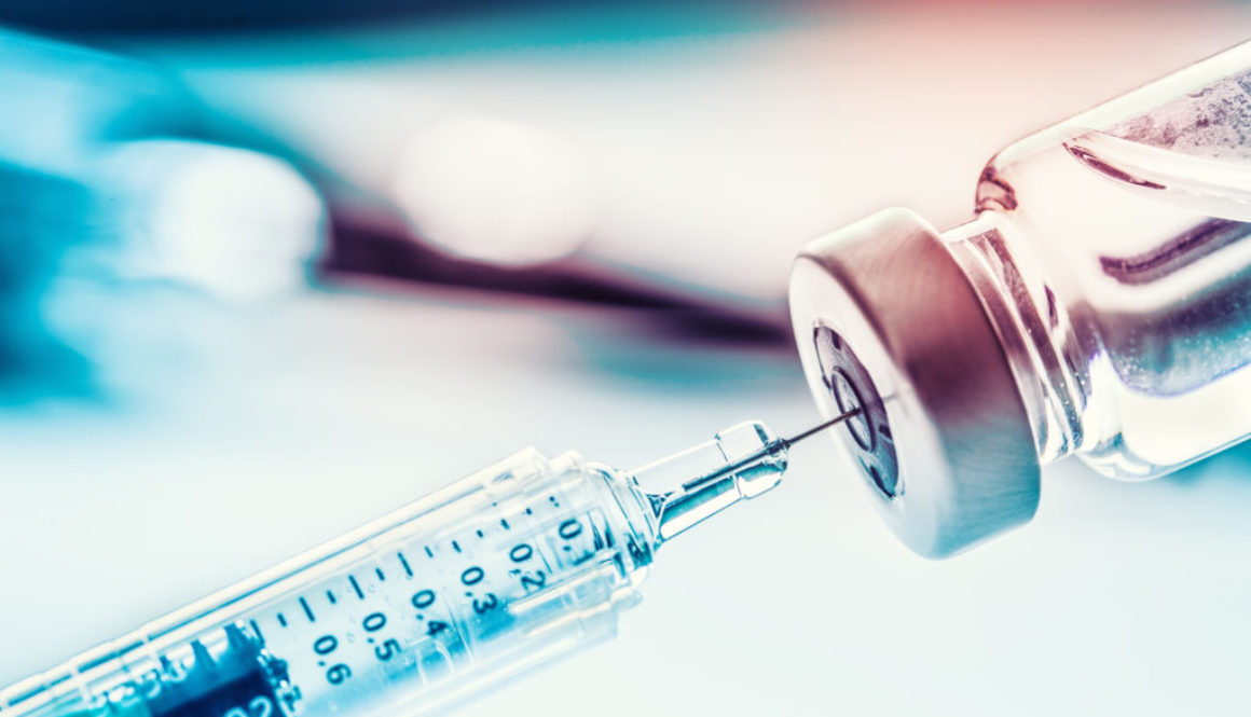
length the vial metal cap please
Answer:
1.9 cm
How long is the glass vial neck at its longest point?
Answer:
1.6 cm
